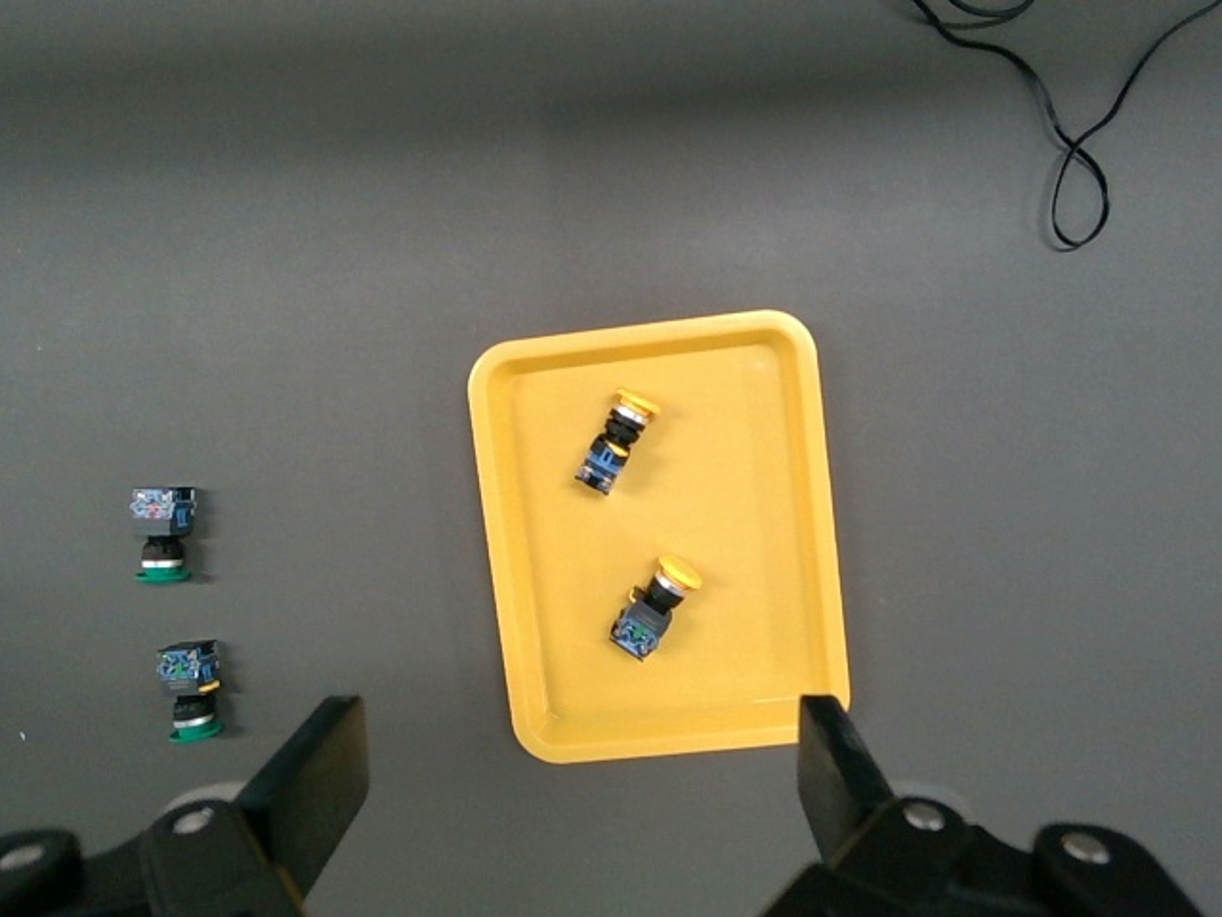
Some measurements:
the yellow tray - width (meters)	0.266
